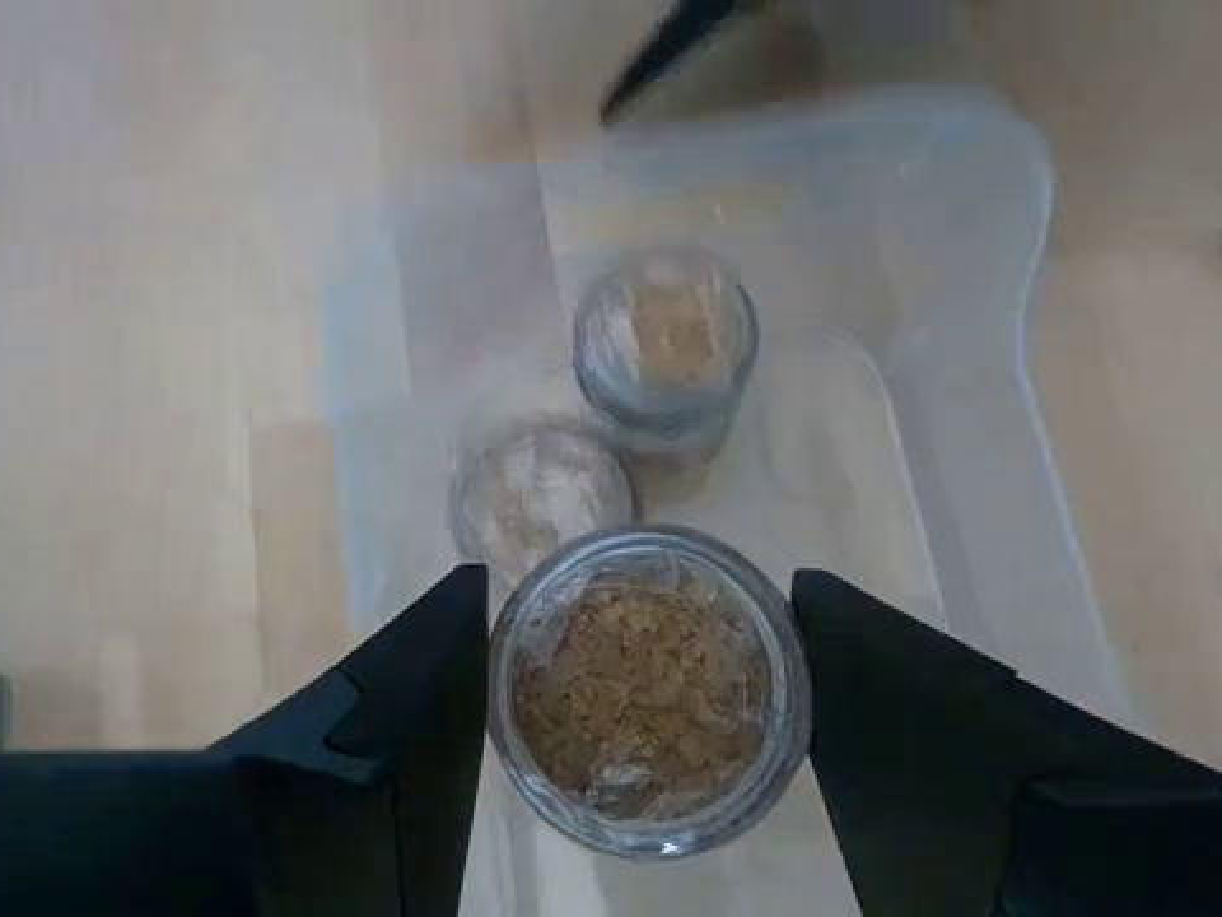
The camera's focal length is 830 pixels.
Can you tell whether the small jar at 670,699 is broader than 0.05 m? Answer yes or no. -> no
